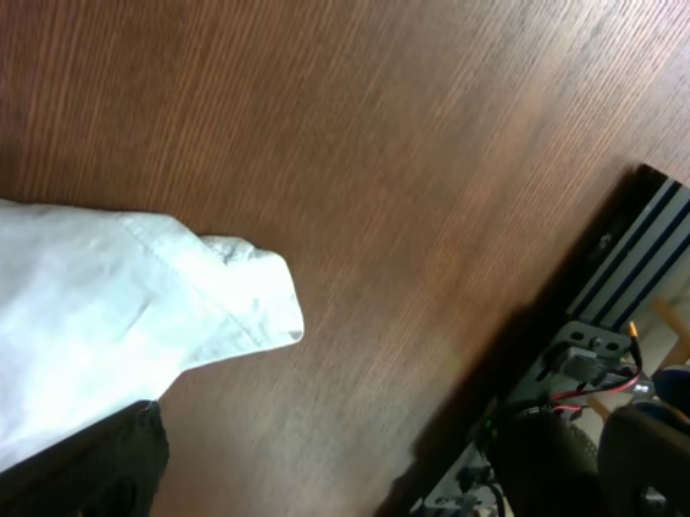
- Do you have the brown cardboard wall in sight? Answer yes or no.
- No
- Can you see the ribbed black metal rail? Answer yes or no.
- Yes
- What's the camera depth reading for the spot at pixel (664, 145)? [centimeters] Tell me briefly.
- The depth at the spot at pixel (664, 145) is 26.2 centimeters.
